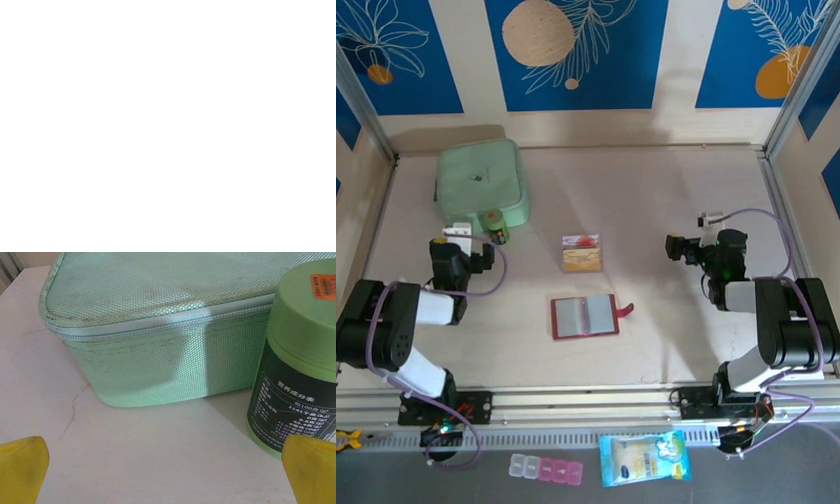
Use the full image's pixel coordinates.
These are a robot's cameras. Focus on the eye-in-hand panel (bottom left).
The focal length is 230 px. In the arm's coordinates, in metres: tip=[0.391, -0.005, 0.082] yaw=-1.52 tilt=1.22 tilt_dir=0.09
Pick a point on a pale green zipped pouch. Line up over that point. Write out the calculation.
Pale green zipped pouch: pixel (166, 308)
Going straight down, the gripper lands at: (177, 495)
Gap right in the picture ≈ 0.005 m (measured in the arm's xy plane; from this camera angle, the point appears left of the landing spot)
Gap up in the picture ≈ 0.063 m
Picture right, in the arm's axes = (cos(yaw), sin(yaw)) = (cos(-1.52), sin(-1.52)) = (0.051, -0.999)
Picture up, in the arm's axes = (-sin(yaw), cos(yaw)) = (0.999, 0.051)
Move = gap right × picture right + gap up × picture up = 0.005 × (0.051, -0.999) + 0.063 × (0.999, 0.051) = (0.063, -0.002) m
New position = tip + move = (0.391, -0.005) + (0.063, -0.002) = (0.454, -0.007) m
Distance to move = √(0.063² + (-0.002)²) = 0.063 m
Lined up before the move (within 0.02 m)? 0.063 ≥ 0.02, so no
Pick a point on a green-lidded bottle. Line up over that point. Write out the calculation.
Green-lidded bottle: pixel (309, 362)
Going straight down, the gripper lands at: (177, 495)
Gap right in the picture ≈ 0.059 m
Gap up in the picture ≈ 0.022 m
Picture right, in the arm's axes = (cos(yaw), sin(yaw)) = (cos(-1.52), sin(-1.52)) = (0.051, -0.999)
Picture up, in the arm's axes = (-sin(yaw), cos(yaw)) = (0.999, 0.051)
Move = gap right × picture right + gap up × picture up = 0.059 × (0.051, -0.999) + 0.022 × (0.999, 0.051) = (0.025, -0.058) m
New position = tip + move = (0.391, -0.005) + (0.025, -0.058) = (0.416, -0.063) m
Distance to move = √(0.025² + (-0.058)²) = 0.063 m
Lined up before the move (within 0.02 m)? 0.063 ≥ 0.02, so no
